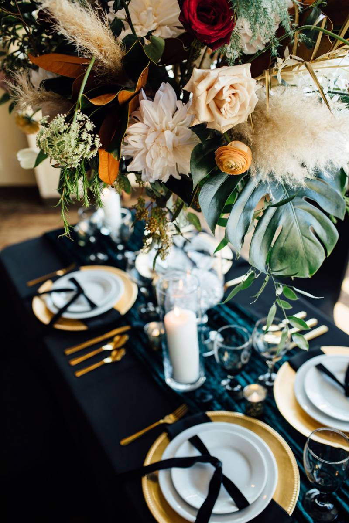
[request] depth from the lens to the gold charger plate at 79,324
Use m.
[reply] 1.70 meters
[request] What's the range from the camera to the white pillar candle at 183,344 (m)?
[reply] 1.46 meters
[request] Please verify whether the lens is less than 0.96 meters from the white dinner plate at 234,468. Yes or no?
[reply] no
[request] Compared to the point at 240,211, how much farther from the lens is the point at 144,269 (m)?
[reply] 0.54 meters
